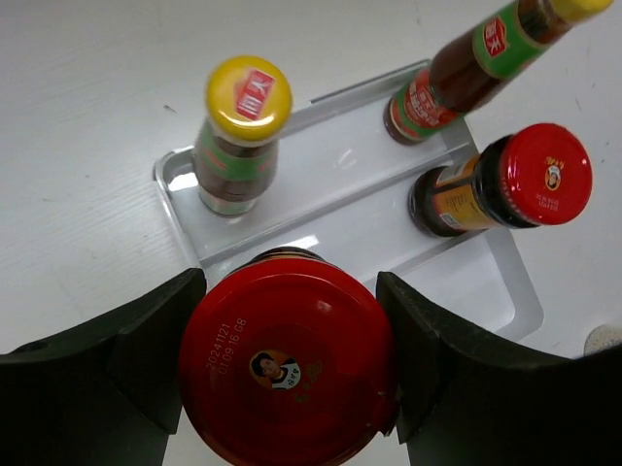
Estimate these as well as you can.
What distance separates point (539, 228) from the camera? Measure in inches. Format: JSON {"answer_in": 15.6}
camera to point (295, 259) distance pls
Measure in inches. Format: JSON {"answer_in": 4.4}
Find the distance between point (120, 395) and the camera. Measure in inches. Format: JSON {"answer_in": 3.3}
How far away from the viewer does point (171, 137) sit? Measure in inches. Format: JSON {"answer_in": 13.0}
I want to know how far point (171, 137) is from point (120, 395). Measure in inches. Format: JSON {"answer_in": 11.2}
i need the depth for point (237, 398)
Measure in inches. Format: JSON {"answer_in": 4.3}
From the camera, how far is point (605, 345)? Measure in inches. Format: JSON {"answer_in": 15.9}
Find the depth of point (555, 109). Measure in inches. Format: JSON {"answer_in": 16.2}
